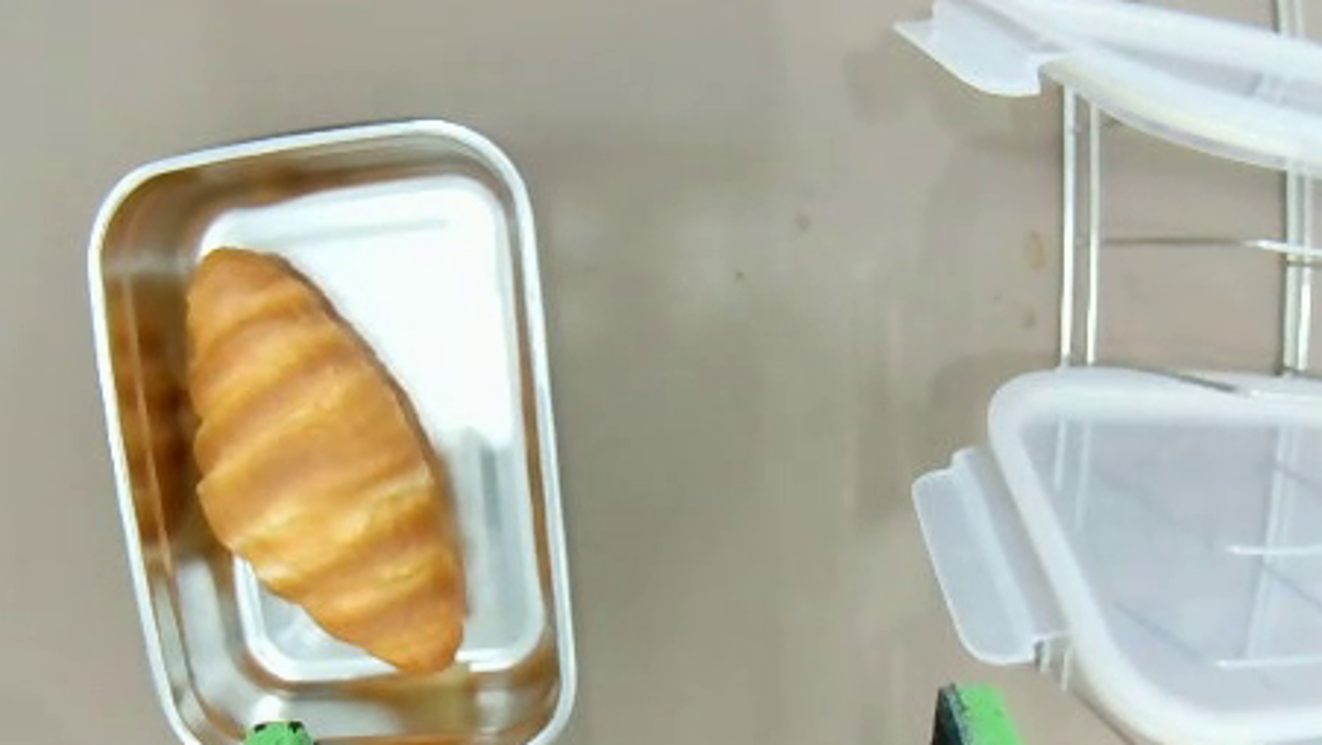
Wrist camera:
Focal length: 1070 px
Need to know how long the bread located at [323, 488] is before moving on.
Around 14.3 cm.

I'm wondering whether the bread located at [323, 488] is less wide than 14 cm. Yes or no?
Yes.

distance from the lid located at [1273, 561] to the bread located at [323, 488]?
Around 26.5 cm.

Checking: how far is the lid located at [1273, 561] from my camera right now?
Around 24.9 cm.

